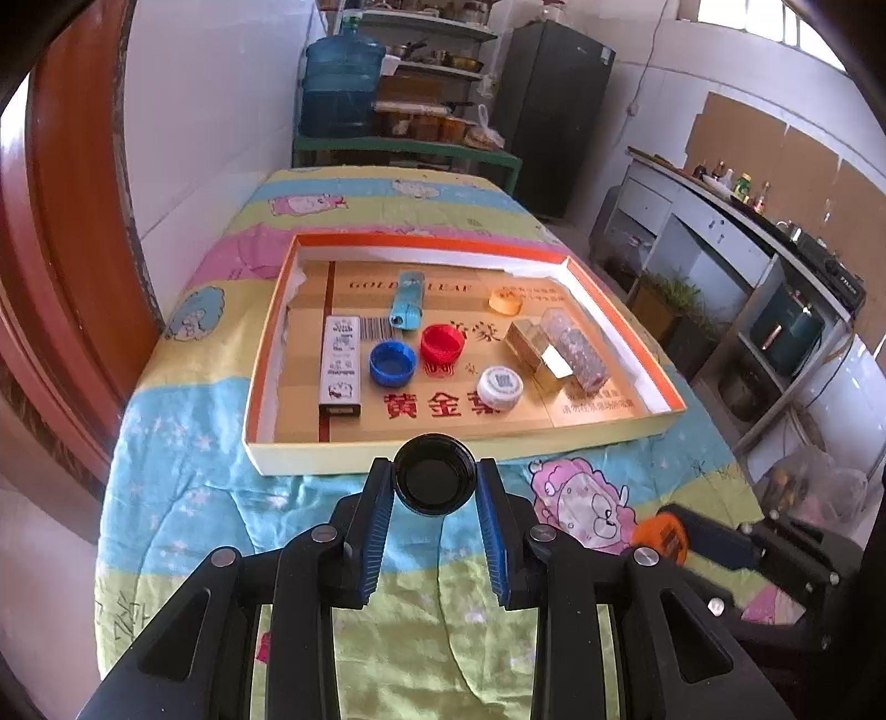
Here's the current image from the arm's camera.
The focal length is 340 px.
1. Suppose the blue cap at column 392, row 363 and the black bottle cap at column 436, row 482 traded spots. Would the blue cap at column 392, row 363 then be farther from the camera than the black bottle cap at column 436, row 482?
No.
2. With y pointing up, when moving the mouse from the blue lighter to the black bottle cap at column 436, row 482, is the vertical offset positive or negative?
Negative.
